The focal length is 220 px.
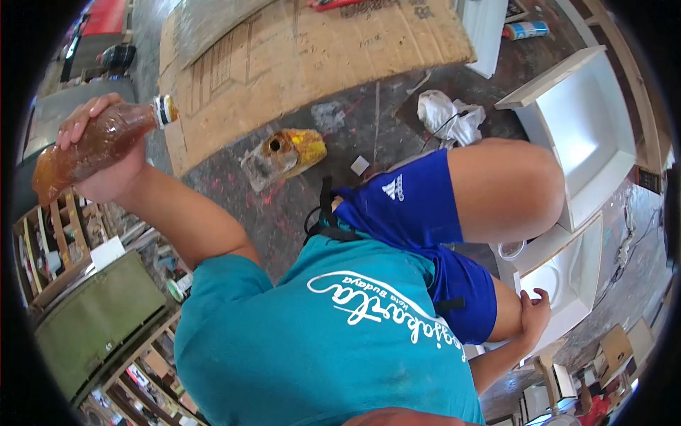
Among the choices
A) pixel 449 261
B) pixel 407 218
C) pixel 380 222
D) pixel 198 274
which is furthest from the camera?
pixel 449 261

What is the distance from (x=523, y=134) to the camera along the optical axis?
0.497 meters

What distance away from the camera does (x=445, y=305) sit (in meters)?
0.435

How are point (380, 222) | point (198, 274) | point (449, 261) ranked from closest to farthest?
point (198, 274) → point (380, 222) → point (449, 261)

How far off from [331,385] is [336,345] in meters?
0.040

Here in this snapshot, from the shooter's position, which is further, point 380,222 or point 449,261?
point 449,261

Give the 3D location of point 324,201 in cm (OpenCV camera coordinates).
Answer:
(-4.9, -3.4, 47.1)

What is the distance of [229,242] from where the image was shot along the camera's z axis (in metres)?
0.284

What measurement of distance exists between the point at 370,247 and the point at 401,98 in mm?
493

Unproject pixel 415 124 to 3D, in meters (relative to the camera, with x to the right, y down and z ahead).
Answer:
(0.213, -0.289, 0.617)

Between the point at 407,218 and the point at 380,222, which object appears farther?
the point at 380,222

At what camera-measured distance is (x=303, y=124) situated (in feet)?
2.270

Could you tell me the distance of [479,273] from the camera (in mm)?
442

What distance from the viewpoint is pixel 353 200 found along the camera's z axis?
0.417 m

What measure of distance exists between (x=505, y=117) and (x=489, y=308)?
1.888ft

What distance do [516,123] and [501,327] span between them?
607 mm

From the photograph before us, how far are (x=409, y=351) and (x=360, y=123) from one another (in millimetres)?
647

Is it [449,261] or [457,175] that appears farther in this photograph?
[449,261]

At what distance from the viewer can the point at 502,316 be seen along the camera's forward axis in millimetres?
369

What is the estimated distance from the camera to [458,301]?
427 mm

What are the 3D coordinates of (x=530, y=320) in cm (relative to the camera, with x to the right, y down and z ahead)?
(41.9, 23.4, 32.1)

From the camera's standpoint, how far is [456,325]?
41.8cm

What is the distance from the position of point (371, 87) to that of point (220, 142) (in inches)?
19.13
